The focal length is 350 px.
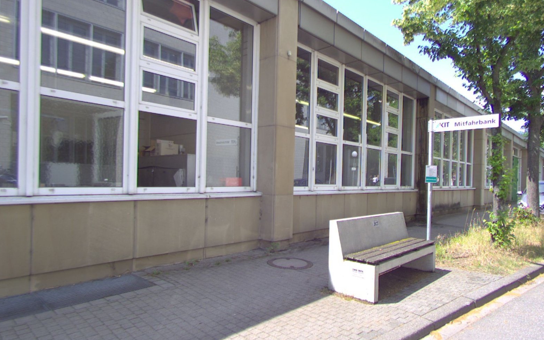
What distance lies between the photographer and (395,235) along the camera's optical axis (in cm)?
847

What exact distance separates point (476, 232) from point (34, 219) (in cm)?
870

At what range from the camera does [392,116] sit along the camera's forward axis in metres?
12.7

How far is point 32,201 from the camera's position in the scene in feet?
13.1

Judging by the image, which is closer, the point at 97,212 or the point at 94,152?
the point at 97,212

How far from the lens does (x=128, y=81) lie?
4.98m

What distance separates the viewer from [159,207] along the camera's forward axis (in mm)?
5093

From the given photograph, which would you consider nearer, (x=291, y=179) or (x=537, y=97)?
(x=291, y=179)

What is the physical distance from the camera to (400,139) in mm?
11335

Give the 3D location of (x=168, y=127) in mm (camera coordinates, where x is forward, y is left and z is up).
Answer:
(9395, 2762, 1077)

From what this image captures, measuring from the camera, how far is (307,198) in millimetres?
7558

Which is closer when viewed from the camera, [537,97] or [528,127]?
[537,97]

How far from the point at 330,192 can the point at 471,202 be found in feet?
39.8

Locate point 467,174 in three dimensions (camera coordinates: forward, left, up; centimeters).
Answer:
(1681, -967, -23)

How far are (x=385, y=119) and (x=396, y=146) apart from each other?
116 centimetres

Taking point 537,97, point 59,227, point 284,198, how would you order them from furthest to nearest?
point 537,97 → point 284,198 → point 59,227

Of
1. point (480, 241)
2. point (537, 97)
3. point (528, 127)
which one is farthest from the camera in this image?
point (528, 127)

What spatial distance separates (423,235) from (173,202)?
6404mm

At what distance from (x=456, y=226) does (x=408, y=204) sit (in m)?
1.59

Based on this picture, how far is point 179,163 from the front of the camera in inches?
264

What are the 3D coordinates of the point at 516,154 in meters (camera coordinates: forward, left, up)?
(26.09, -18.78, 1.14)

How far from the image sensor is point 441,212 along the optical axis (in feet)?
45.6

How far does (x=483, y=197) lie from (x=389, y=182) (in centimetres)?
807
